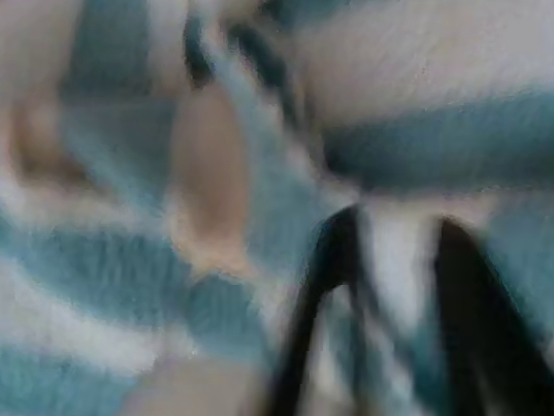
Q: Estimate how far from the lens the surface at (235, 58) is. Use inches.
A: 6.6 inches
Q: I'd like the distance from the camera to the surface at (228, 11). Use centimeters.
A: 17.7 centimeters
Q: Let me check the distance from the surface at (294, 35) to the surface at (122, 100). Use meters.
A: 0.051 meters
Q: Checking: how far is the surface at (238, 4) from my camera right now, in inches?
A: 7.0 inches
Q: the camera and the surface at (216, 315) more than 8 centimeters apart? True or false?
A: true
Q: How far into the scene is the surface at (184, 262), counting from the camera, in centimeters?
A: 18.6 centimeters
